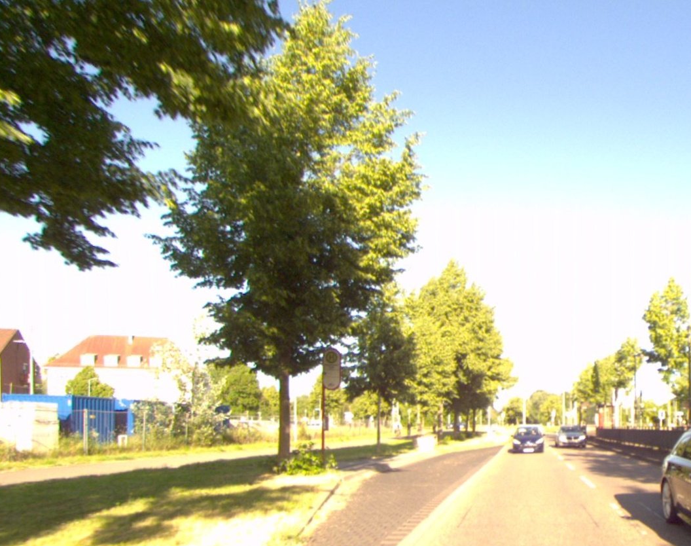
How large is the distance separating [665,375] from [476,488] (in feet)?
40.3

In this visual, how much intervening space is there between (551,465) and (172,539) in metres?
14.9

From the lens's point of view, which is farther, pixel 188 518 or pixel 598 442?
pixel 598 442

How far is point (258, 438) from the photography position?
1554 inches

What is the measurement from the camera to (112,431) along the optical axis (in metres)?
29.8

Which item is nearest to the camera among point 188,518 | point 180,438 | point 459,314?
point 188,518

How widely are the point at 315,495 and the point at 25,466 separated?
1380 centimetres

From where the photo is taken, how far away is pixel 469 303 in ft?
144

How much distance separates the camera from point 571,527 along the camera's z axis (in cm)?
807

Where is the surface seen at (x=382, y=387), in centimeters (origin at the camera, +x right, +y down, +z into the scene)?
(152, 455, 2529)

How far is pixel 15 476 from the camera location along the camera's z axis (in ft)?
63.8

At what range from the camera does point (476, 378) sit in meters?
46.6

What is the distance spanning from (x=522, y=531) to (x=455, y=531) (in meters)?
1.05

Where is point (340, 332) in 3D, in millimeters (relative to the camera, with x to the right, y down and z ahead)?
(-41, 1453, 15932)

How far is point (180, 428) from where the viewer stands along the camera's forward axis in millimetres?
32628

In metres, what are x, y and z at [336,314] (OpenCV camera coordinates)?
(-0.11, 0.93, 14.49)

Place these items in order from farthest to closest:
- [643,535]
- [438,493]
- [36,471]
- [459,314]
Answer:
1. [459,314]
2. [36,471]
3. [438,493]
4. [643,535]

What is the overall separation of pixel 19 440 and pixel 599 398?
41.9 metres

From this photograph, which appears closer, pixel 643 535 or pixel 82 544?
pixel 643 535

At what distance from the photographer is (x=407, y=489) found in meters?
13.7

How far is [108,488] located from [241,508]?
5.07 metres

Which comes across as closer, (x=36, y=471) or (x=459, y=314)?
(x=36, y=471)

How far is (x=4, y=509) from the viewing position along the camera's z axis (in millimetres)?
11525
